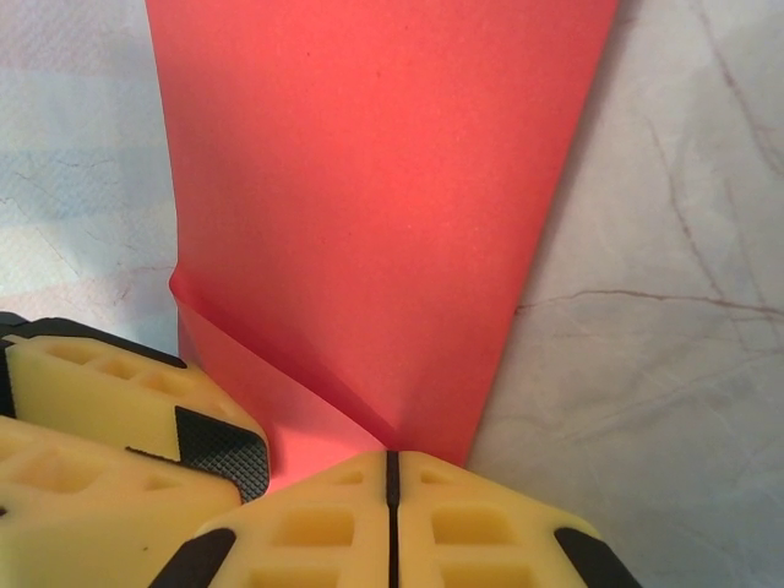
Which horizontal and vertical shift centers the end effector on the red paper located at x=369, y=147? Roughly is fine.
Left: 0 cm, then up: 6 cm
